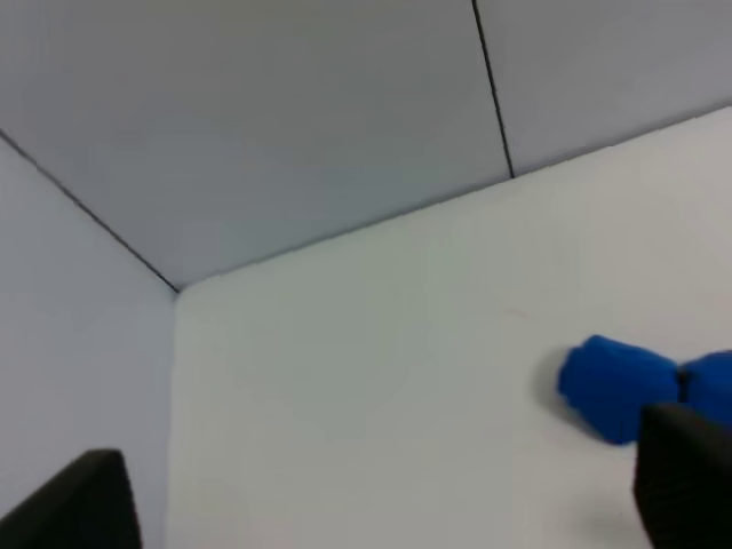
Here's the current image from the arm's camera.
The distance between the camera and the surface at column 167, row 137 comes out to 64.9 cm.
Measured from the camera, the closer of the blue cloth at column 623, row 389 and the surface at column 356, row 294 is the blue cloth at column 623, row 389.
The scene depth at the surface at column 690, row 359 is 60.0 cm.
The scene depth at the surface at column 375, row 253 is 77.0 cm.
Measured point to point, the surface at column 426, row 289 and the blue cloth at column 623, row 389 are 23.4 cm apart.
